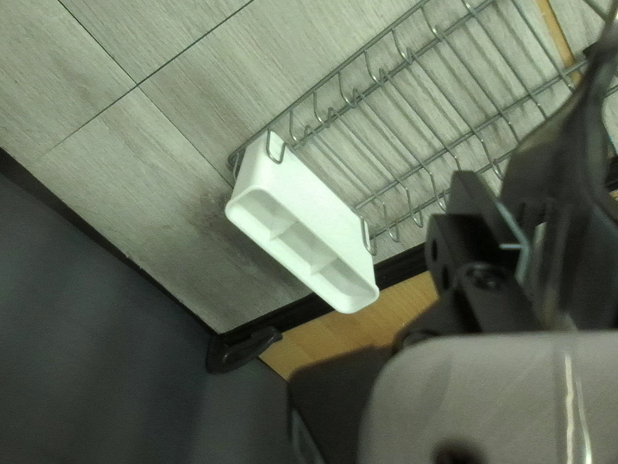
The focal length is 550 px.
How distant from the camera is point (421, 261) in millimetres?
573

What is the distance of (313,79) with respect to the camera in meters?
0.462

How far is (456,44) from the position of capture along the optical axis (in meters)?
0.437

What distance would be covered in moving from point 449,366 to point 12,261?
0.562m

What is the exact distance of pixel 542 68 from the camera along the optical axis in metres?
0.447

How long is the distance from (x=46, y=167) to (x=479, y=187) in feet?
1.649

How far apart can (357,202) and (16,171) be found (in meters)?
0.354

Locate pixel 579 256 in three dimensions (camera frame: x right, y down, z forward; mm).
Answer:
(67, 6, 137)

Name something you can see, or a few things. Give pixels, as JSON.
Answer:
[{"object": "metal utensil", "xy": [607, 68]}]

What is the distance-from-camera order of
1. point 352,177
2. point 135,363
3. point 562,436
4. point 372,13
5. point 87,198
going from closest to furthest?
point 562,436 → point 372,13 → point 352,177 → point 87,198 → point 135,363

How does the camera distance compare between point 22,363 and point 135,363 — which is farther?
point 135,363

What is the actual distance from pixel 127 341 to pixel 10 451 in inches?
6.40

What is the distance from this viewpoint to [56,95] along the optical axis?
484 millimetres

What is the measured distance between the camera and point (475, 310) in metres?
0.106

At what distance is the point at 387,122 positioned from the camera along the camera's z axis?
0.479 metres

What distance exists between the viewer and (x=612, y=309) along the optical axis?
0.125m

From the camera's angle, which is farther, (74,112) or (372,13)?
(74,112)

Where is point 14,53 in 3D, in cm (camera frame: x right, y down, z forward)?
(-25.1, -15.2, 46.1)
